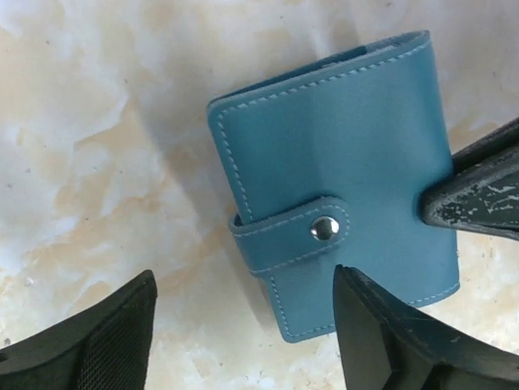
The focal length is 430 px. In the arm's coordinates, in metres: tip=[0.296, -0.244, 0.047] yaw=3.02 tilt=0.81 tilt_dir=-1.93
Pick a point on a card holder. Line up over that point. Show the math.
Card holder: pixel (330, 133)
Spot straight below the gripper: (247, 274)
Offset right in the picture ≈ 0.021 m
Offset up in the picture ≈ 0.048 m
Picture right, in the arm's axes = (cos(yaw), sin(yaw)) = (cos(3.02), sin(3.02)) = (-0.993, 0.121)
Picture up, in the arm's axes = (-sin(yaw), cos(yaw)) = (-0.121, -0.993)
Move = offset right · picture right + offset up · picture up = 0.021 · (-0.993, 0.121) + 0.048 · (-0.121, -0.993) = (-0.027, -0.045) m
New position = tip + move = (0.296, -0.244) + (-0.027, -0.045) = (0.269, -0.289) m
Distance to move = √((-0.027)² + (-0.045)²) = 0.052 m
Lined up before moving (within 0.02 m)? 0.052 ≥ 0.02, so no
